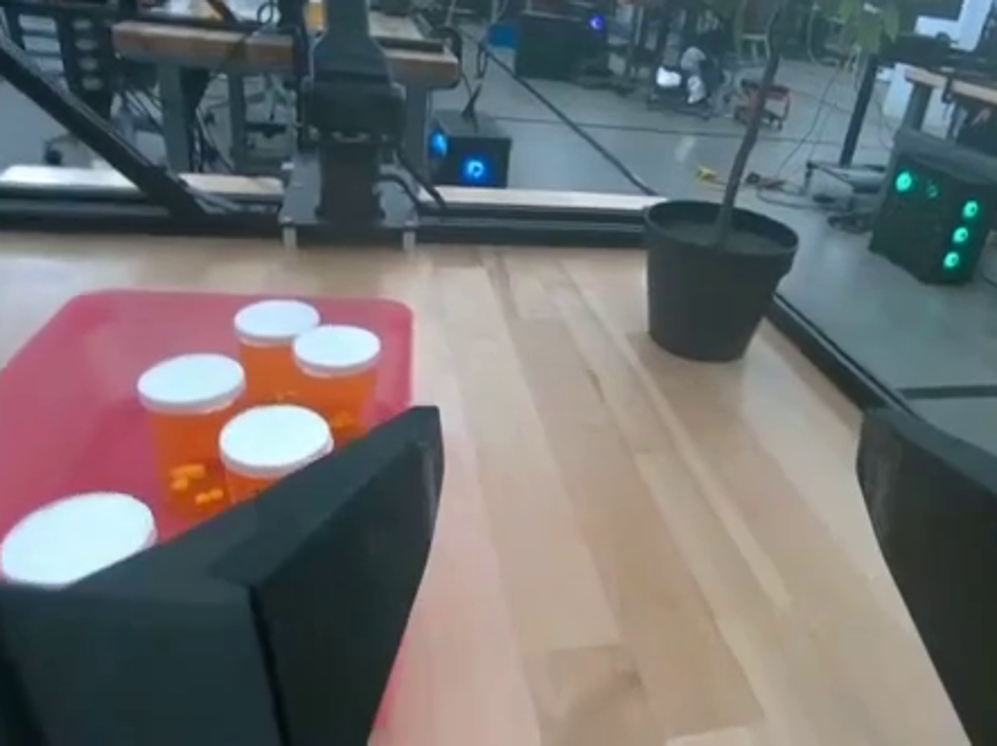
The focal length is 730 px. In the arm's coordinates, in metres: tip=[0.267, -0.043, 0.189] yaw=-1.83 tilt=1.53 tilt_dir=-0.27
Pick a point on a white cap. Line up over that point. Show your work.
White cap: pixel (91, 530)
Going straight down, the gripper lands: below the picture
Gap right in the picture ≈ -0.168 m
Gap up in the picture ≈ 0.113 m
Picture right, in the arm's axes = (cos(yaw), sin(yaw)) = (cos(-1.83), sin(-1.83)) = (-0.256, -0.967)
Picture up, in the arm's axes = (-sin(yaw), cos(yaw)) = (0.967, -0.256)
Move = gap right · picture right + gap up · picture up = -0.168 · (-0.256, -0.967) + 0.113 · (0.967, -0.256) = (0.152, 0.134) m
Target = tip + move = (0.267, -0.043) + (0.152, 0.134) = (0.419, 0.091) m
Length of the move = √(0.152² + 0.134²) = 0.203 m
Lined up before the move (within 0.02 m)? 0.203 ≥ 0.02, so no
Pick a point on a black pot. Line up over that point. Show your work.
Black pot: pixel (711, 282)
Going straight down, the gripper lands: below the picture
Gap right in the picture ≈ 0.097 m
Gap up in the picture ≈ 0.414 m
Picture right, in the arm's axes = (cos(yaw), sin(yaw)) = (cos(-1.83), sin(-1.83)) = (-0.256, -0.967)
Picture up, in the arm's axes = (-sin(yaw), cos(yaw)) = (0.967, -0.256)
Move = gap right · picture right + gap up · picture up = 0.097 · (-0.256, -0.967) + 0.414 · (0.967, -0.256) = (0.376, -0.200) m
Target = tip + move = (0.267, -0.043) + (0.376, -0.200) = (0.643, -0.243) m
Length of the move = √(0.376² + (-0.200)²) = 0.426 m
Lined up before the move (within 0.02 m)? 0.426 ≥ 0.02, so no
